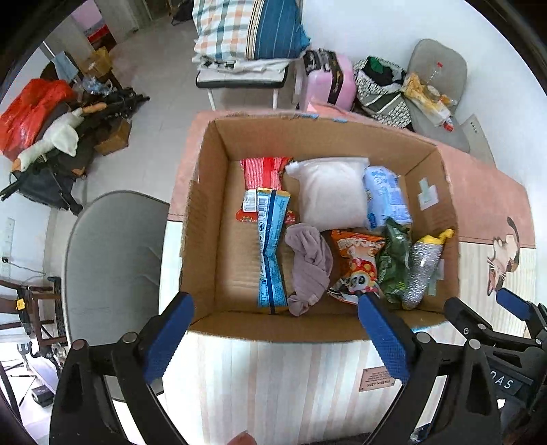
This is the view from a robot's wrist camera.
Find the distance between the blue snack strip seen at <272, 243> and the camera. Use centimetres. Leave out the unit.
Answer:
27.1
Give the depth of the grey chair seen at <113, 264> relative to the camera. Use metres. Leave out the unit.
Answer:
0.250
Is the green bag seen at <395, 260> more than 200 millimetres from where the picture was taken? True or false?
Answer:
True.
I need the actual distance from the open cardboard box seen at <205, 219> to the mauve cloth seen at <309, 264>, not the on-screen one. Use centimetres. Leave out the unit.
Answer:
14.2
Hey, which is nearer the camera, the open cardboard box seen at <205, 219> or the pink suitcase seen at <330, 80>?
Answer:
open cardboard box
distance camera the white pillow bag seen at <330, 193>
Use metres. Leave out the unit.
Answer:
0.266
